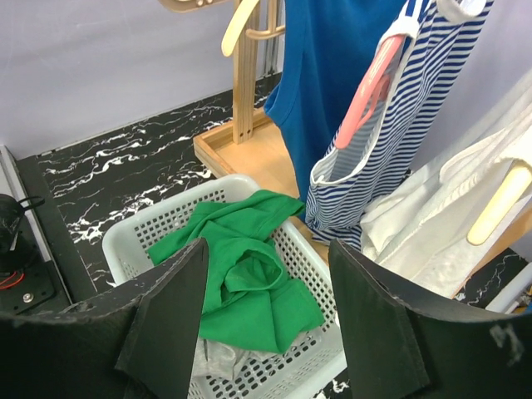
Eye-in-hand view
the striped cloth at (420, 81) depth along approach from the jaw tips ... 20.0 centimetres
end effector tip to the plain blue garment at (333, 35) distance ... 32.0 centimetres
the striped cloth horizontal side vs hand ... right
